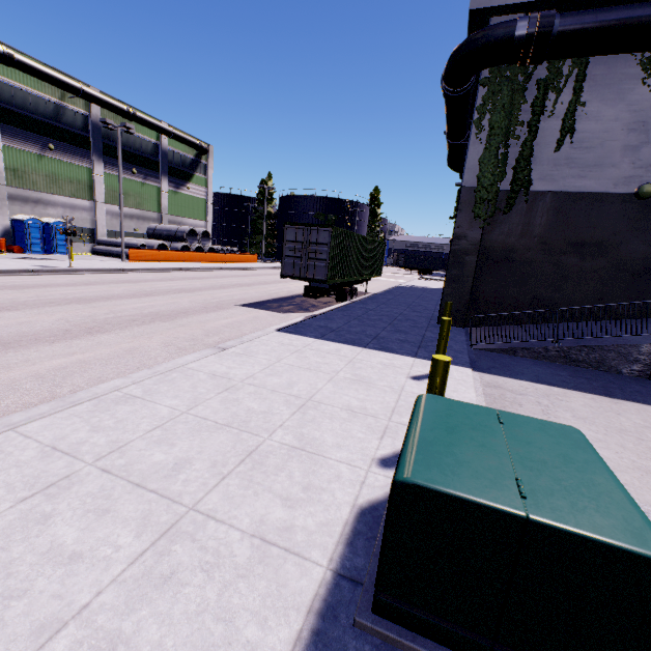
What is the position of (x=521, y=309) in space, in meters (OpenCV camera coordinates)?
(7.08, -0.58, 12.02)

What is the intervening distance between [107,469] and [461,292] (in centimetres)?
1174

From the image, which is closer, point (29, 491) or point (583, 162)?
point (29, 491)

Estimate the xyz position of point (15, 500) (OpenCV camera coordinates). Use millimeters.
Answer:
(-2575, 1448, 2723)

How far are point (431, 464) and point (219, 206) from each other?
74.1 m

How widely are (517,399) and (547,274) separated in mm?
7574

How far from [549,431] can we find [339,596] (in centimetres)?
194

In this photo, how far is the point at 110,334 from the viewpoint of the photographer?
326 inches

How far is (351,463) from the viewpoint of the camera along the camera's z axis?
12.0 feet

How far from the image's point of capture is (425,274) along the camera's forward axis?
64.9 m

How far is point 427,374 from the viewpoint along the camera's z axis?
6.83 m

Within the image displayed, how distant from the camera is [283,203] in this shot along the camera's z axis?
6416cm

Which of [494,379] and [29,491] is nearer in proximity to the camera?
[29,491]

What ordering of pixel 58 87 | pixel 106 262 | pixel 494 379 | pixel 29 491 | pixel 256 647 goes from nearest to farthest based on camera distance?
pixel 256 647
pixel 29 491
pixel 494 379
pixel 106 262
pixel 58 87

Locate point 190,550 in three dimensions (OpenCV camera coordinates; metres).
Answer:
(-1.00, 1.67, 2.44)

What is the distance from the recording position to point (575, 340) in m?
9.15

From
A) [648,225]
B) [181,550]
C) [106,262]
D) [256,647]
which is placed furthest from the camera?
[106,262]

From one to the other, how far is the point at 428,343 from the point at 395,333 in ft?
3.98

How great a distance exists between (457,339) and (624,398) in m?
4.26

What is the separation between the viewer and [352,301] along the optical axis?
16.5m

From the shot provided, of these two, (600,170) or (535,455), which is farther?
(600,170)

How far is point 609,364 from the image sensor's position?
8.46 meters

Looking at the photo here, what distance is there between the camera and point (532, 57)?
968cm
